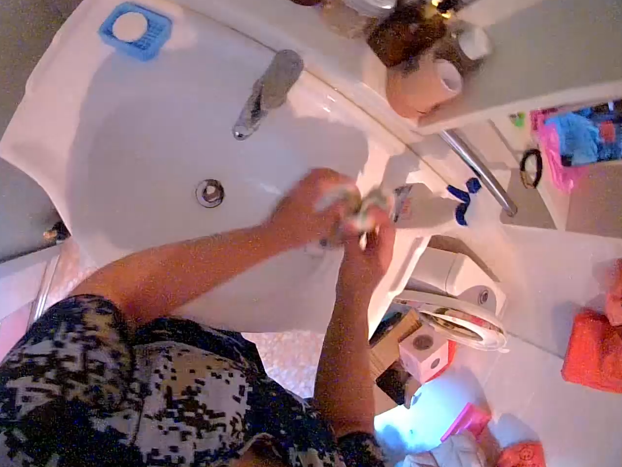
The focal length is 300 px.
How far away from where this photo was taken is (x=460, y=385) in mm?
1373

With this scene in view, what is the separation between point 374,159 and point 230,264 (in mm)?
356

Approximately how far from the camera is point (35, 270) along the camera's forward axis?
863 millimetres

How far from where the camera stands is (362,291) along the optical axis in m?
0.387

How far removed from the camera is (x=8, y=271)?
67.4cm

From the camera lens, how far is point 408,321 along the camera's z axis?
0.917 m

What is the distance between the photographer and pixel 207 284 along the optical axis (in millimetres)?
324

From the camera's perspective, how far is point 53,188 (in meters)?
0.347

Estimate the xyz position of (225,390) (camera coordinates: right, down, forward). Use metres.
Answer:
(-0.063, 0.128, 0.213)

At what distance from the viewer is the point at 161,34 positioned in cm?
38.6

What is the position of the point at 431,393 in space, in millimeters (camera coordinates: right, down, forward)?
(743, 895, 1464)

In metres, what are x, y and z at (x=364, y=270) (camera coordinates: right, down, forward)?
(0.070, 0.047, 0.381)

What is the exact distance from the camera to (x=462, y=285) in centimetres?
82.4
